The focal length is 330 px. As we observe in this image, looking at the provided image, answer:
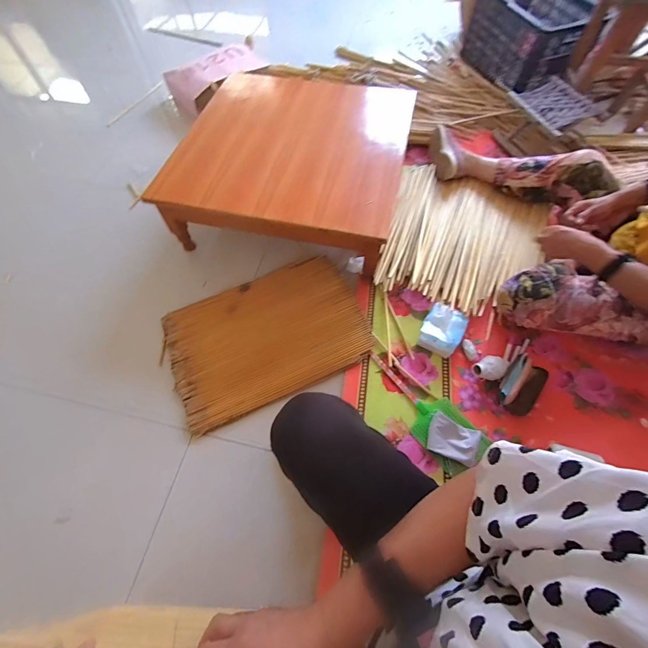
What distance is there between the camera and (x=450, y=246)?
43.55 inches

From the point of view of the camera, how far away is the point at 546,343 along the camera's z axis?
994 mm

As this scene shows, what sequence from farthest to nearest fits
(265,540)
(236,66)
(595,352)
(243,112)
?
(236,66)
(243,112)
(595,352)
(265,540)

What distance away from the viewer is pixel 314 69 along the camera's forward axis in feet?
5.458

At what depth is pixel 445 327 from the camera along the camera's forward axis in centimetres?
95.3

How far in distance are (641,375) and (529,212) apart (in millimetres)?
665

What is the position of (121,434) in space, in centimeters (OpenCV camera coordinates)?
(-71.4, 39.1, 114.7)

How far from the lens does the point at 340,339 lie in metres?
0.966

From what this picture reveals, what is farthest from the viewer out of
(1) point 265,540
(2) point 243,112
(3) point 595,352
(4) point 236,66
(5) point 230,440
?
(4) point 236,66

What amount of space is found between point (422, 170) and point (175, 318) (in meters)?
1.085

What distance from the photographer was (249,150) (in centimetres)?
103.7

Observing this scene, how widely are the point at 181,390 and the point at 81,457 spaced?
50.1 centimetres

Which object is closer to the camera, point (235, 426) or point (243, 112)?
point (235, 426)

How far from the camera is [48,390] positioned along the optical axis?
1.080 metres

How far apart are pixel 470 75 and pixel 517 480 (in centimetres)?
211.4

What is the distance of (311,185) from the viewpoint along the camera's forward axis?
96.5 centimetres

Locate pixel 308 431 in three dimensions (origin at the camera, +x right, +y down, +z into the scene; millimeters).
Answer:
(-19, 134, 406)

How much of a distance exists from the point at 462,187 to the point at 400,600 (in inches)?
53.21

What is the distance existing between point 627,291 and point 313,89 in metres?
1.218

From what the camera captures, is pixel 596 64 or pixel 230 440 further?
pixel 596 64

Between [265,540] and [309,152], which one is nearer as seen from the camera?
[265,540]

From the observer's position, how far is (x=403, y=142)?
1048mm

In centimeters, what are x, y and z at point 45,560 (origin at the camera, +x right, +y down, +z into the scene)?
(-78.4, 66.7, 91.6)
